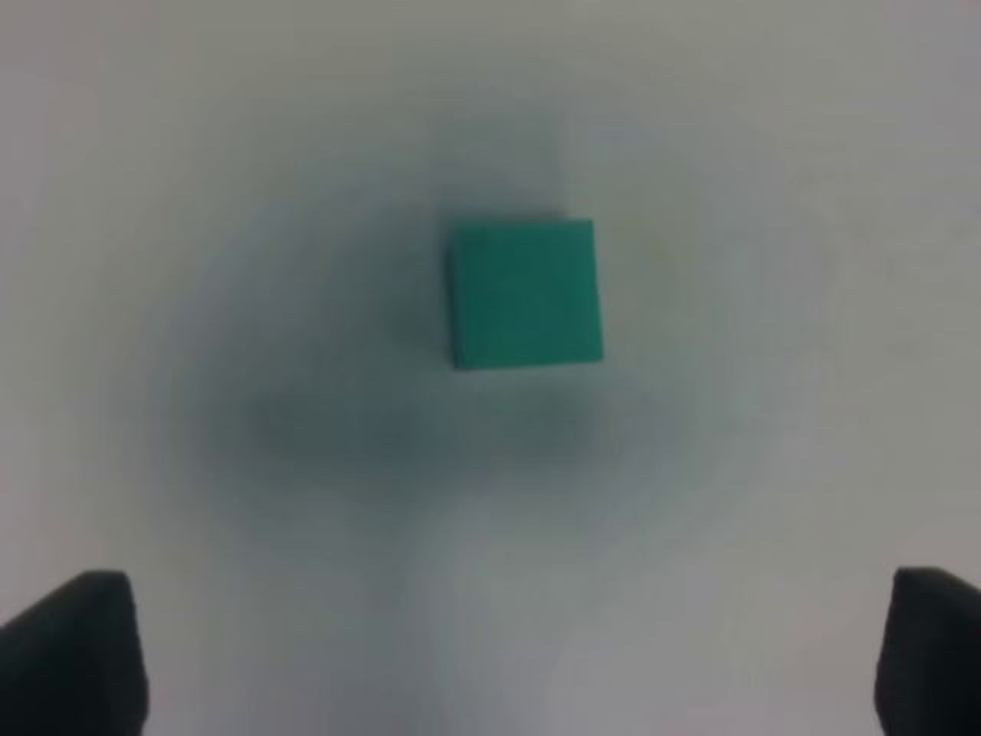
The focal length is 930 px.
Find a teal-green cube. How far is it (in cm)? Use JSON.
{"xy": [526, 292], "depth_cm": 25.3}
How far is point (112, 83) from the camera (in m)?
0.286
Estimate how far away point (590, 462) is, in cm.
29.7
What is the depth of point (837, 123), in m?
0.307
